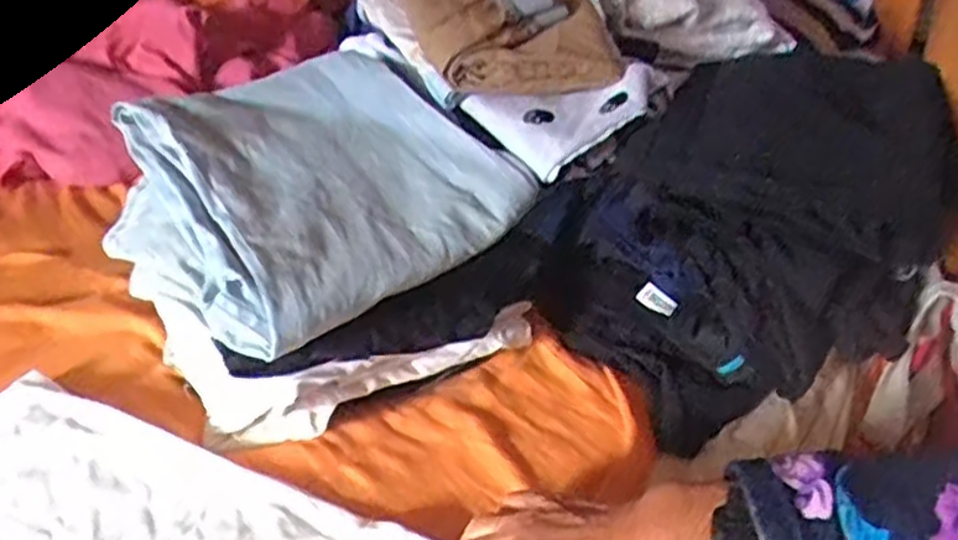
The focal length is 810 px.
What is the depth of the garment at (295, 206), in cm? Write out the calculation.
Edge pixels: (125, 203), (533, 203)
True size: about 30.5 cm
Apparent size = 533 - 125 = 408 px
Distance = focal length * true size / apparent size = 810 * 30.5 / 408 = 60.6 cm
